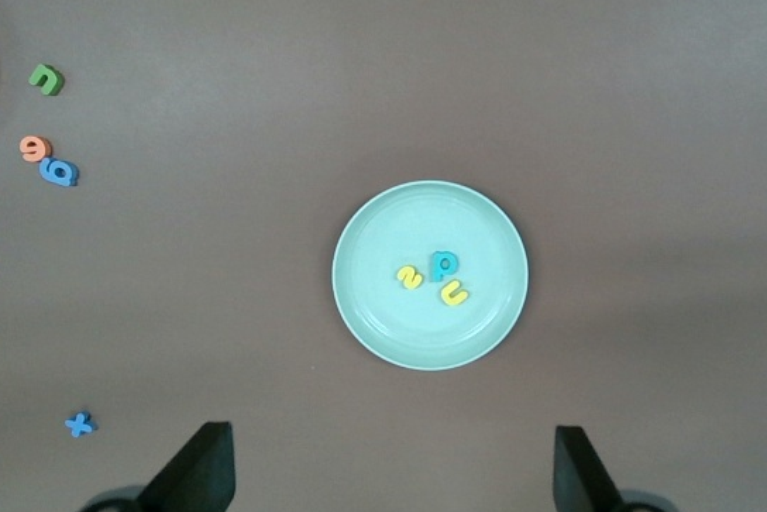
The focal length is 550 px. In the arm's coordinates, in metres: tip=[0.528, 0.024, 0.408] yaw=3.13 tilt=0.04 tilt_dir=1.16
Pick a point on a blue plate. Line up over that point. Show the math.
Blue plate: at (439, 229)
Going straight down, the gripper lands at: (426, 237)
Error right in the image: about 0.013 m
Error up in the image: about 0.008 m
Image right, in the arm's axes = (cos(yaw), sin(yaw)) = (cos(3.13), sin(3.13)) = (-1.000, 0.012)
Image up, in the arm's axes = (-sin(yaw), cos(yaw)) = (-0.012, -1.000)
Move = error right * image right + error up * image up = 0.013 * (-1.000, 0.012) + 0.008 * (-0.012, -1.000) = (-0.013, -0.008) m
Target = tip + move = (0.528, 0.024) + (-0.013, -0.008) = (0.515, 0.016) m
Distance to move = sqrt((-0.013)^2 + (-0.008)^2) = 0.015 m
Already lined up (within 0.02 m)? 0.015 < 0.02, so yes
